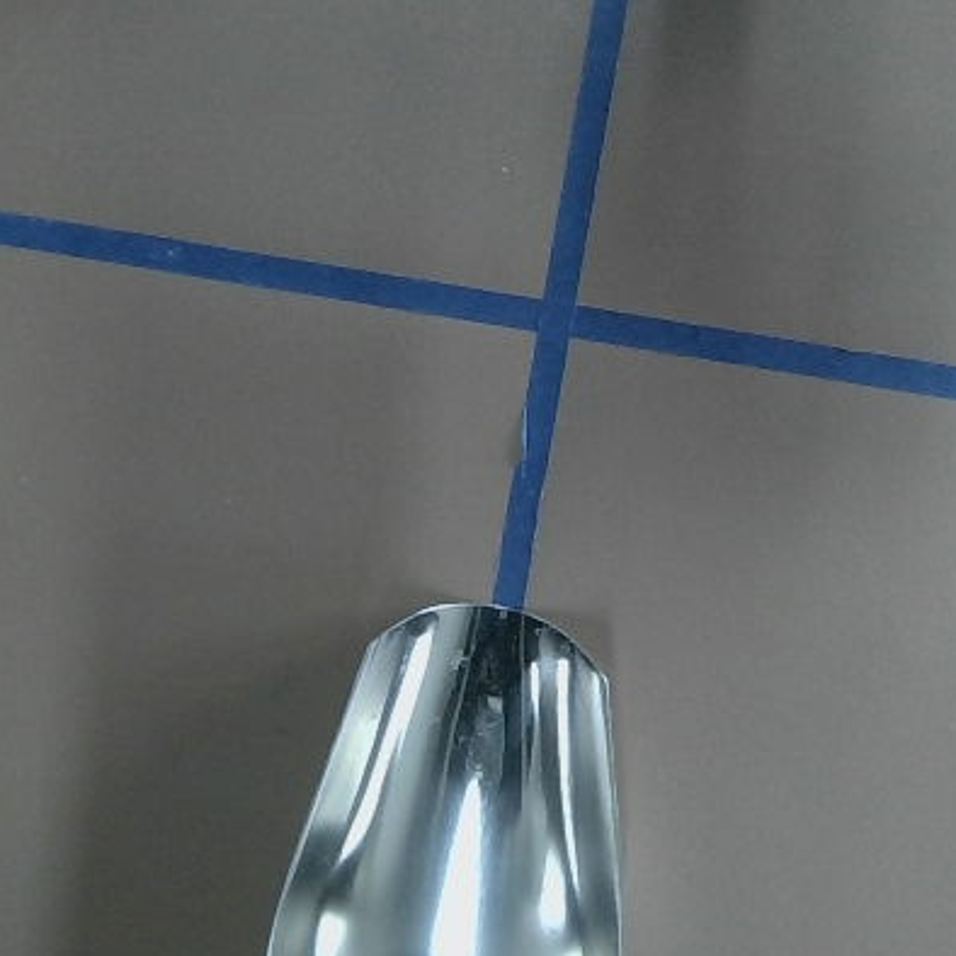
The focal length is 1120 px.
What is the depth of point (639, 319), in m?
0.339
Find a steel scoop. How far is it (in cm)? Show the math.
Location: (442, 945)
Edge pixels: (294, 862), (617, 862)
Size in pixels = 617 - 294 = 323 px
True size ≈ 9.4 cm
Distance from the camera = focal length · true size / size in pixels = 1120 · 9.4 / 323 = 32.6 cm
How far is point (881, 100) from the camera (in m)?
0.336
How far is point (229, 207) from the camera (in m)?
0.338
